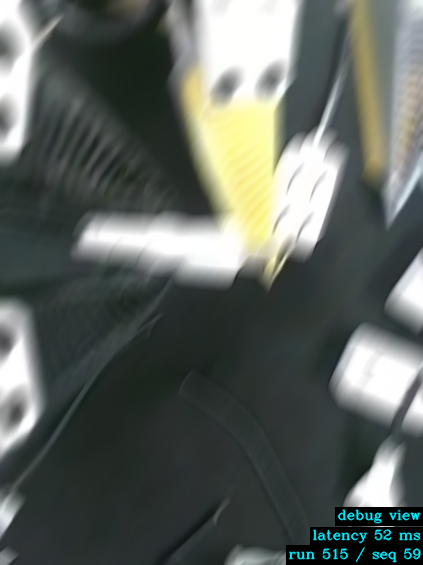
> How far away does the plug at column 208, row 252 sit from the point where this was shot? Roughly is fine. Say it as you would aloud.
one hundred twelve millimetres
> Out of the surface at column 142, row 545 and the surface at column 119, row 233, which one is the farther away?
the surface at column 142, row 545
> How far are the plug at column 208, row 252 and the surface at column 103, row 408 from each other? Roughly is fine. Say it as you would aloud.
one hundred seventy-eight millimetres
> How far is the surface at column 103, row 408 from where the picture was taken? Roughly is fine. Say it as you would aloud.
two hundred fifty-nine millimetres
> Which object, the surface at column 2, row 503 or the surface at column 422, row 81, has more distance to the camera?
the surface at column 2, row 503
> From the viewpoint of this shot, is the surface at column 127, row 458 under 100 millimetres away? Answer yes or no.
no
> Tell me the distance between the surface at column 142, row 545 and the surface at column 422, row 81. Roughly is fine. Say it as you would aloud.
two hundred seventy millimetres
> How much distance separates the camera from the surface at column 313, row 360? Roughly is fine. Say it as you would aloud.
two hundred forty millimetres
